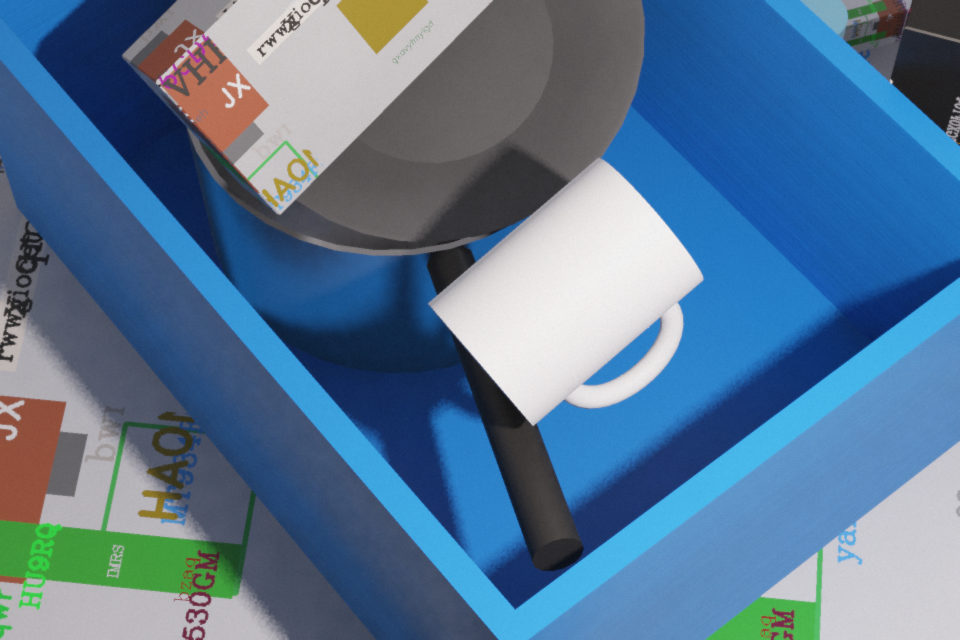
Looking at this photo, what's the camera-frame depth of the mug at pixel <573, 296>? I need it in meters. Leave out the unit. 0.909
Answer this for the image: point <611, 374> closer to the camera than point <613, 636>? no
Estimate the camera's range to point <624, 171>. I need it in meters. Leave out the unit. 1.184
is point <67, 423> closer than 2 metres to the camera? yes
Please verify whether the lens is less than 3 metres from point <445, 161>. yes
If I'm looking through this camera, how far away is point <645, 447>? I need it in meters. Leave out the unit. 1.104
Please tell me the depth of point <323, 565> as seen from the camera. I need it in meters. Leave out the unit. 1.060
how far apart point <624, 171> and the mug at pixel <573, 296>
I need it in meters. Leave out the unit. 0.286
